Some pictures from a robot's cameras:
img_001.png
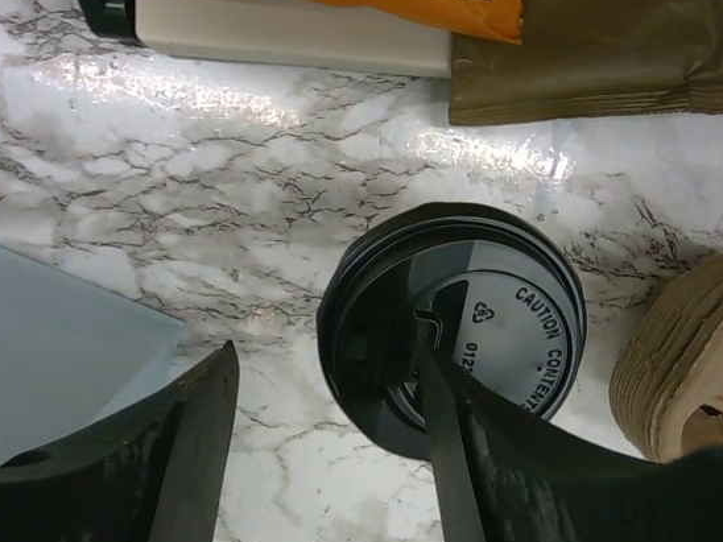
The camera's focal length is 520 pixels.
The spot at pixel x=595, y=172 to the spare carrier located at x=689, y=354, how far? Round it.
10 centimetres

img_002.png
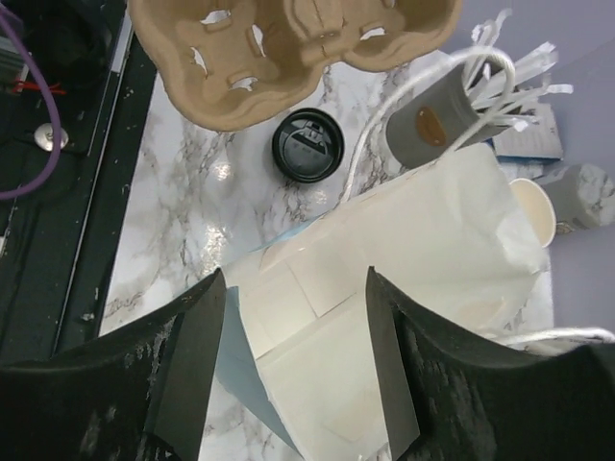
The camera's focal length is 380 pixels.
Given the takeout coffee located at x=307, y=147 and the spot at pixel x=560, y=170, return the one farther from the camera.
The spot at pixel x=560, y=170

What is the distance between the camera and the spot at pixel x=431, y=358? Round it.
7 centimetres

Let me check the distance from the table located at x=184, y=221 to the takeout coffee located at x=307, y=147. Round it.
18 centimetres

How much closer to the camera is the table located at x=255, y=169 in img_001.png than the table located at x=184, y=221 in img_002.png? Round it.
17 centimetres

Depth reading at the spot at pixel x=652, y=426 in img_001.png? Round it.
21 centimetres

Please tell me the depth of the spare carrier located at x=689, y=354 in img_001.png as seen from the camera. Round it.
21 centimetres

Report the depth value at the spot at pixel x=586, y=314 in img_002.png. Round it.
63 centimetres

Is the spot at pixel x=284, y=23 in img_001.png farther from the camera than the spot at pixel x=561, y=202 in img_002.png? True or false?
False

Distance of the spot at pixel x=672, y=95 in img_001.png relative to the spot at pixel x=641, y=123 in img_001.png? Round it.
5 centimetres

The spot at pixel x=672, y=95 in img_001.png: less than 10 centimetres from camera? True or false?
False

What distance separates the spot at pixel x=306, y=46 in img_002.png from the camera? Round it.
24 centimetres

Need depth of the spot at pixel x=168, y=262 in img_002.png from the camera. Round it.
42 centimetres

